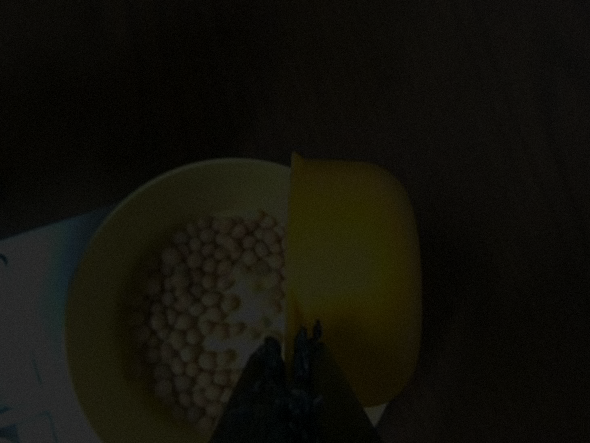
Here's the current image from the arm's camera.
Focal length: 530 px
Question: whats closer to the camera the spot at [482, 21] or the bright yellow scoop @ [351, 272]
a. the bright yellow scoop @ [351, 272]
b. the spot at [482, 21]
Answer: a

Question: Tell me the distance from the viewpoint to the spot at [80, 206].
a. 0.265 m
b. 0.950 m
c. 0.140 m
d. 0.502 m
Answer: a

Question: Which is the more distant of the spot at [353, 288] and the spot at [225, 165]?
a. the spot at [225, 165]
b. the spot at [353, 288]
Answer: a

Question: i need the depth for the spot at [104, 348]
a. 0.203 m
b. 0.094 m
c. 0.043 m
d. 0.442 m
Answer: a

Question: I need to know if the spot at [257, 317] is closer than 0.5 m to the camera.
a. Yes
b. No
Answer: a

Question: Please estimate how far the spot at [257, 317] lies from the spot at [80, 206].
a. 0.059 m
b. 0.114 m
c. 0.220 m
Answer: b

